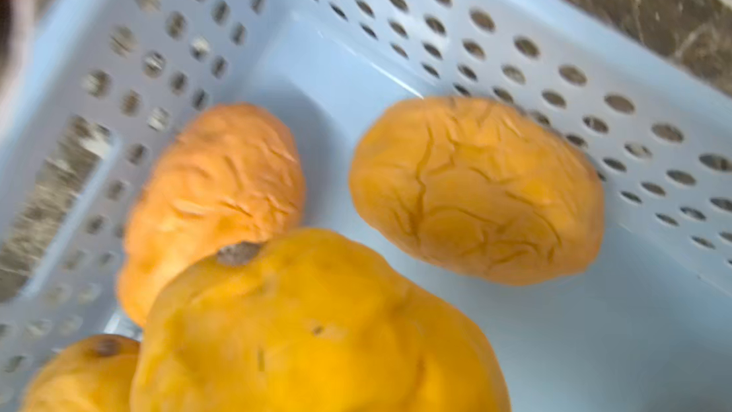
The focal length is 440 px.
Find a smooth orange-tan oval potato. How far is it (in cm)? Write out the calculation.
Pixel: (468, 184)
Opposite edges: (357, 145), (603, 231)
Span in the image = sqrt((603 - 357)^2 + (231 - 145)^2) = 261 px
Actual span: about 8.6 cm
Depth = focal length * actual span / span in the image = 440 * 8.6 / 261 = 14.5 cm
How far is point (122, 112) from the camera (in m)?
0.15
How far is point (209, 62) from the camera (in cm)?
17.6
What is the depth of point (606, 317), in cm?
18.4
